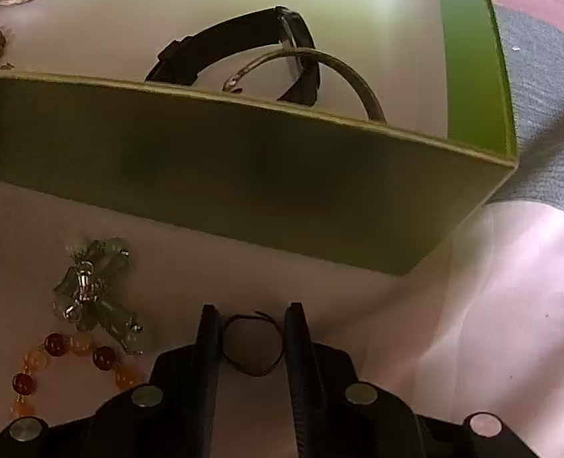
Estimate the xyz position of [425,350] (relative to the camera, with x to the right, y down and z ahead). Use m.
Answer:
(0.047, 0.040, 0.126)

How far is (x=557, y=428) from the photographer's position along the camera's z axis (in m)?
0.114

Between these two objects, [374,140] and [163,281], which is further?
[163,281]

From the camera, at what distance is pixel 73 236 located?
5.31 inches

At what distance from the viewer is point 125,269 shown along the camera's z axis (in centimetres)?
13.0

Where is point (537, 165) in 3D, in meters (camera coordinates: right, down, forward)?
(0.105, -0.025, 0.144)

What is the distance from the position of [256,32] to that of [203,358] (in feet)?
0.407

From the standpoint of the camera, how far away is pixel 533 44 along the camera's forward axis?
18.9 cm

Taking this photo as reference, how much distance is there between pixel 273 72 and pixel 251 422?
5.33 inches

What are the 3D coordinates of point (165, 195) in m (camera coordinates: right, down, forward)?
(-0.033, -0.010, 0.115)

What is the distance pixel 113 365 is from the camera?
11.9 centimetres

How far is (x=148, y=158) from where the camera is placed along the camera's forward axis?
9.7 centimetres

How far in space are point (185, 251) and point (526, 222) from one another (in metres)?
0.125

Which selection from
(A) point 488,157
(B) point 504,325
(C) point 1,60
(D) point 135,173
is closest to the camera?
(A) point 488,157

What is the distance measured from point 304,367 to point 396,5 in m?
0.187

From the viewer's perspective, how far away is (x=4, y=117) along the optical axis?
0.090 metres

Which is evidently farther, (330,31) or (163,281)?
(330,31)

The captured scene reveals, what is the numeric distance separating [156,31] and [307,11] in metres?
0.075

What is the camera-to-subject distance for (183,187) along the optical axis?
0.108 m

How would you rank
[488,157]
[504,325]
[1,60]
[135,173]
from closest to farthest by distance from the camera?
[488,157], [135,173], [504,325], [1,60]

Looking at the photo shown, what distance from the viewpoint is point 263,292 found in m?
0.131

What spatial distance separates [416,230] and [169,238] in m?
0.081

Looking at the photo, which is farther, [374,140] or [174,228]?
[174,228]
